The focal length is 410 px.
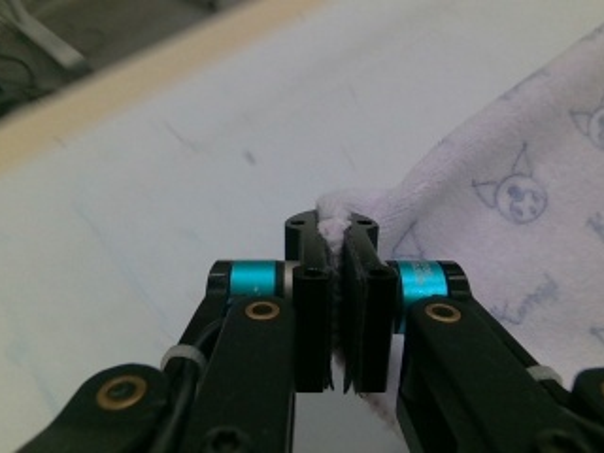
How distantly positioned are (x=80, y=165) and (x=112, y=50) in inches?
55.09

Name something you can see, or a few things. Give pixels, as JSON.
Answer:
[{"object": "pinched cloth", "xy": [550, 189]}]

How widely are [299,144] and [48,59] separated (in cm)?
151.9

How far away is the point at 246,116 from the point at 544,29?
0.225 meters

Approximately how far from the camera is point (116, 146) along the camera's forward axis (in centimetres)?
24.6

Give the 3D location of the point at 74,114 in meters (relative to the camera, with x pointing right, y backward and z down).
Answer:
(-0.157, -0.275, -0.077)

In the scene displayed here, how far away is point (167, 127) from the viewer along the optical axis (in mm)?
254

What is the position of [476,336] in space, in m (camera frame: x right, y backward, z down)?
(0.027, -0.065, 0.017)

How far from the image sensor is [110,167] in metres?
0.236

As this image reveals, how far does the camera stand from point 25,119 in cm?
28.7

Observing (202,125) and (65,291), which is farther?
(202,125)

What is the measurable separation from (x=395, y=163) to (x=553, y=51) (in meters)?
0.154

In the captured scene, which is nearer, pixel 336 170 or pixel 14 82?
pixel 336 170

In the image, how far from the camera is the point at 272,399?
0.053 meters

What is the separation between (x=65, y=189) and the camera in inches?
8.97

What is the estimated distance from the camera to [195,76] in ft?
0.922

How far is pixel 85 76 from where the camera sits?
1319 millimetres

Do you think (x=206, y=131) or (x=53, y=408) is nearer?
(x=53, y=408)
